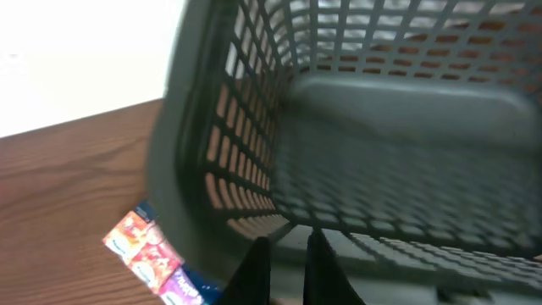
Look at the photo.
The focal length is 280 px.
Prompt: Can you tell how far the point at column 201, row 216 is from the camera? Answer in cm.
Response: It's roughly 15.2 cm from the lens.

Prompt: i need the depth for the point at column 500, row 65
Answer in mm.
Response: Close to 345 mm.

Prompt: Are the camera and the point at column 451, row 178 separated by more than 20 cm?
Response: Yep

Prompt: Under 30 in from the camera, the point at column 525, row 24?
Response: Yep

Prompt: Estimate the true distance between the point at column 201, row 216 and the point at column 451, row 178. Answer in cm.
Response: roughly 35.2 cm

